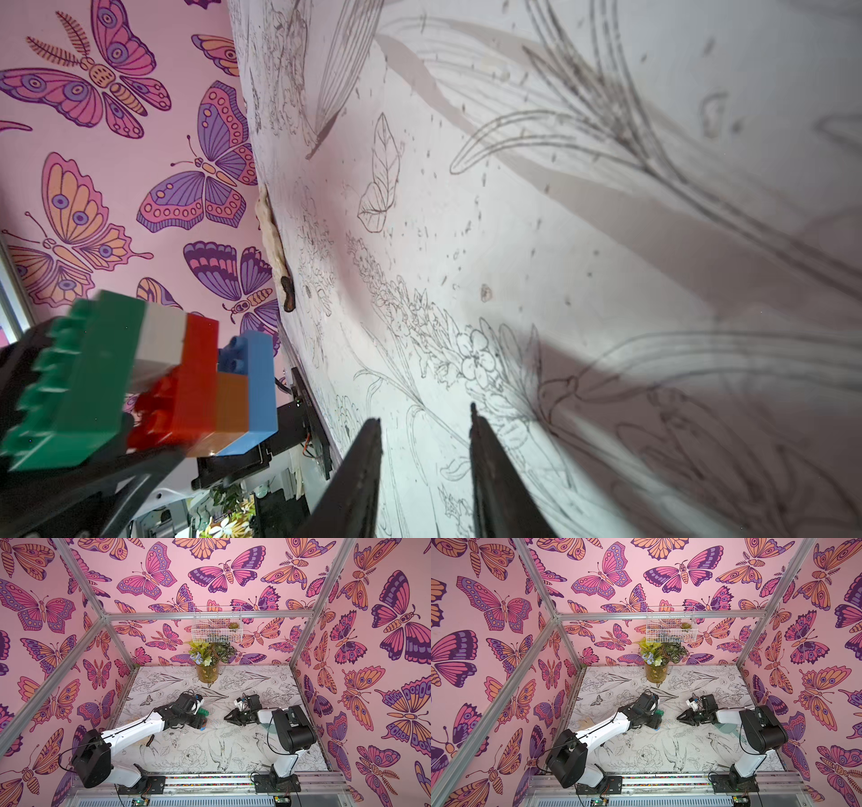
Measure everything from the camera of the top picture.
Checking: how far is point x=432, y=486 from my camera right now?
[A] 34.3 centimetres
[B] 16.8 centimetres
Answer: [B] 16.8 centimetres
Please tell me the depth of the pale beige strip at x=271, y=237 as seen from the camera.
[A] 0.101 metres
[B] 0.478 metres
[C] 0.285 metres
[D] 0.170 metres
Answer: [B] 0.478 metres
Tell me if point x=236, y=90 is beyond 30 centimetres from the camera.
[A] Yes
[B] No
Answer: [A] Yes
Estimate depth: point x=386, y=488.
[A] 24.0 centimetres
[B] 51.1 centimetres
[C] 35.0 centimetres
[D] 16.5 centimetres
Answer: [A] 24.0 centimetres
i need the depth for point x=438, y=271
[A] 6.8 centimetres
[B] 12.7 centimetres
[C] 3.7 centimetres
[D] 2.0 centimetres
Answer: [B] 12.7 centimetres
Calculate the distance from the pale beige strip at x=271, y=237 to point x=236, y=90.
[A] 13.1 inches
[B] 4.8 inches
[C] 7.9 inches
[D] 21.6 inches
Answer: [A] 13.1 inches
